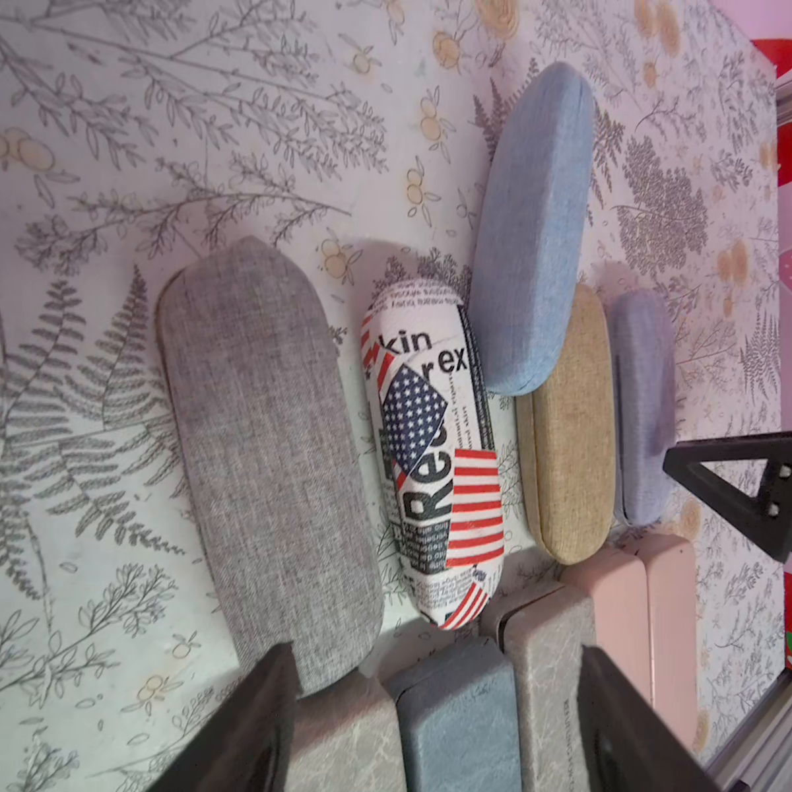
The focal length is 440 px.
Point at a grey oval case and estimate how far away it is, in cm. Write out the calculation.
Pixel: (270, 445)
Edges: (226, 247), (317, 690)
Size in the image = sqrt((317 - 226)^2 + (690 - 247)^2) = 452 px
Physical size ≈ 16.0 cm
Distance from the camera = focal length * physical size / size in the image = 440 * 16.0 / 452 = 15.6 cm
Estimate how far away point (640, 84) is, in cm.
35.3
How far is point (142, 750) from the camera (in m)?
0.166
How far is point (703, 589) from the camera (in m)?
0.431
